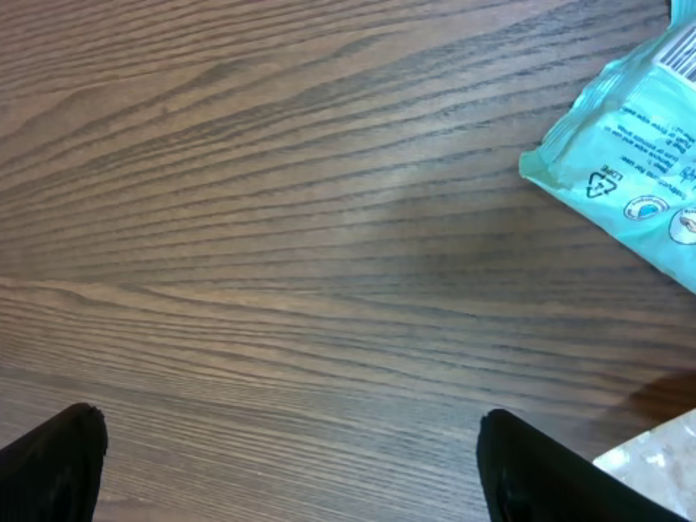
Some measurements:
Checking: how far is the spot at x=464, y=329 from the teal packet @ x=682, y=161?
Roughly 4 inches in a straight line.
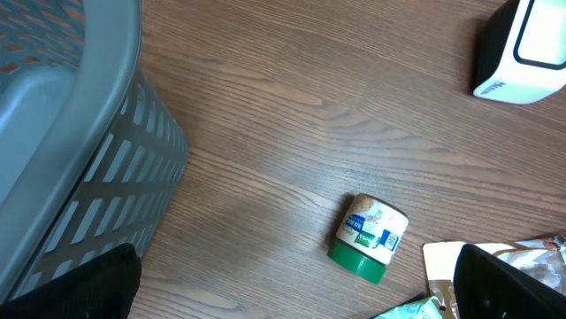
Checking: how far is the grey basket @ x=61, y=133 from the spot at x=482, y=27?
Roughly 21 inches in a straight line.
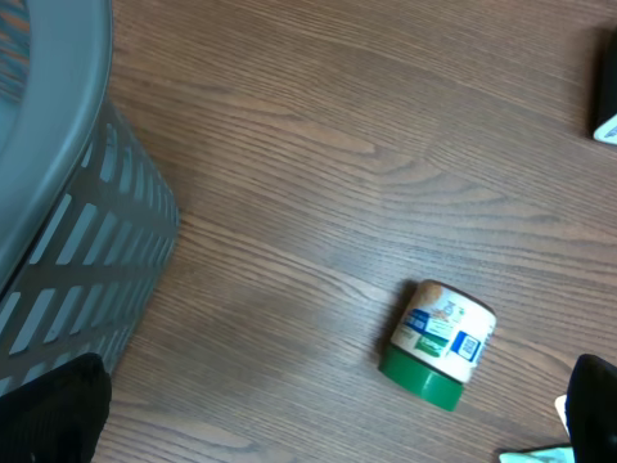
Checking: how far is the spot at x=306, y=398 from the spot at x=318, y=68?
Roughly 12 inches in a straight line.
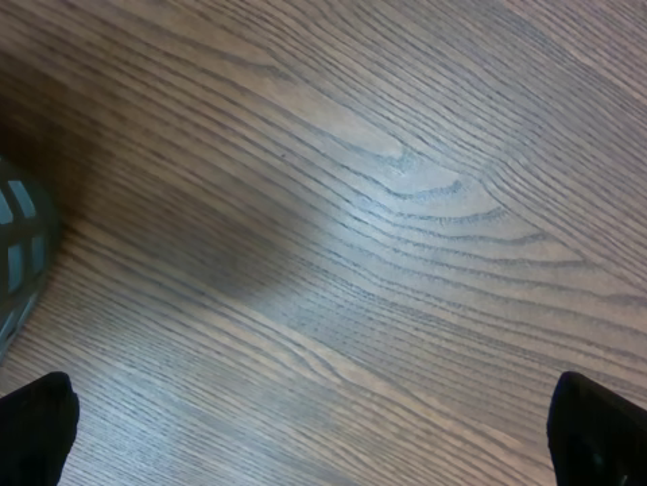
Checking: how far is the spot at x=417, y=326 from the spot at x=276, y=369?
Roughly 3 inches in a straight line.
